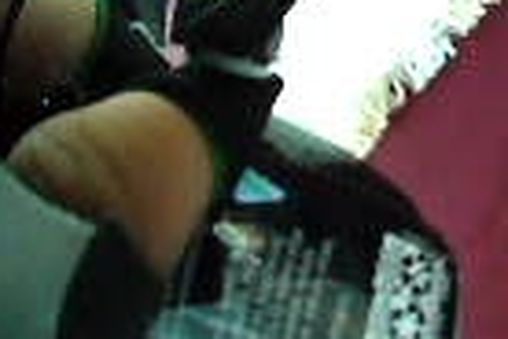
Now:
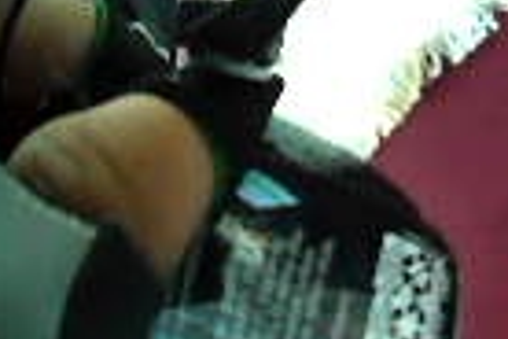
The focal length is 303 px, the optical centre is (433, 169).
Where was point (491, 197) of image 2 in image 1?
[463, 218]
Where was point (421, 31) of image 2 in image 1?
[385, 60]
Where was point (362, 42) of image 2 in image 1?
[331, 73]
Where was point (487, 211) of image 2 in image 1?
[461, 232]
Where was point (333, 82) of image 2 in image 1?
[308, 113]
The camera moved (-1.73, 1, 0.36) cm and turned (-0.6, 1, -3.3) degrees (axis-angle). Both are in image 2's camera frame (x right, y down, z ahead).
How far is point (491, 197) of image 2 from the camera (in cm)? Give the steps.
In image 1: (463, 218)
Lens distortion: small
With the camera's turn undone = (463, 218) rotated by (0.6, -1, 3.3) degrees = (455, 216)
Parallax in x = 455 - 491 = -36 px
Pixels from centre = 455 - 433 = 22 px
Depth = (focal length * move right - pixels from centre * move ahead) / parallax = (303 * (-1.73) - 22 * 0.36) / (-36) = (-524.19 - 7.92) / (-36) = -532.11 / (-36) = 14.8 cm
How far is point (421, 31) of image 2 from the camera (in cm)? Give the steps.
In image 1: (385, 60)
Lens distortion: too large to triangulate
Depth ~ 13.1 cm
